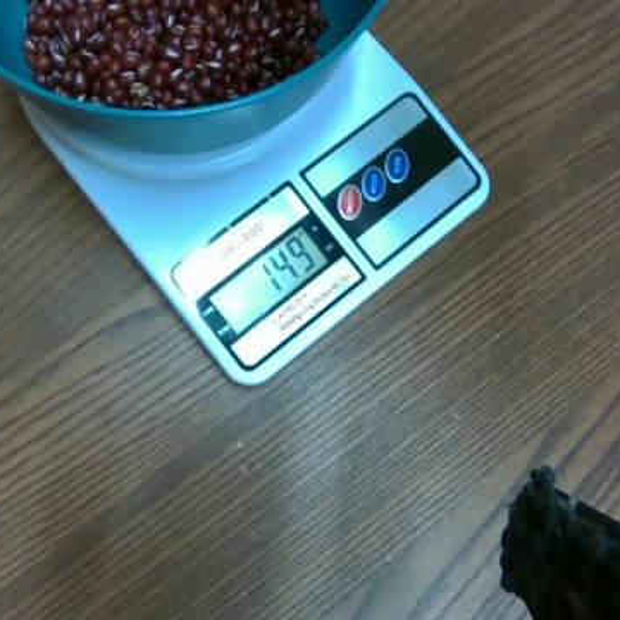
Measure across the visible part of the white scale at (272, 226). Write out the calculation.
Real size ≈ 15.0 cm
Edges: (132, 250), (385, 51)
Size in the image = √((385 - 132)² + (250 - 51)²) = 322 px
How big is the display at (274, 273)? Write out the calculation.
Real size ≈ 5.1 cm
Edges: (222, 314), (313, 244)
Size in the image = √((313 - 222)² + (314 - 244)²) = 115 px
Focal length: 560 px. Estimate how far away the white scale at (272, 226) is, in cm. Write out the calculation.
Distance = focal length · real size / size in the image = 560 · 15.0 / 322 = 26.1 cm
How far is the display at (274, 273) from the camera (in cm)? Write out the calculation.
Distance = focal length · real size / size in the image = 560 · 5.1 / 115 = 24.8 cm
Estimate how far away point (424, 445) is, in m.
0.249
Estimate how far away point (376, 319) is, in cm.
25.9
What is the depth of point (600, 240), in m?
0.270
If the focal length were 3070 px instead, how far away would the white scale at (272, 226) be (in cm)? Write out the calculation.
Distance = focal length · real size / size in the image = 3070 · 15.0 / 322 = 143.0 cm
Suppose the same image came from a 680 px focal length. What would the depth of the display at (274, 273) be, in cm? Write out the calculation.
Distance = focal length · real size / size in the image = 680 · 5.1 / 115 = 30.2 cm
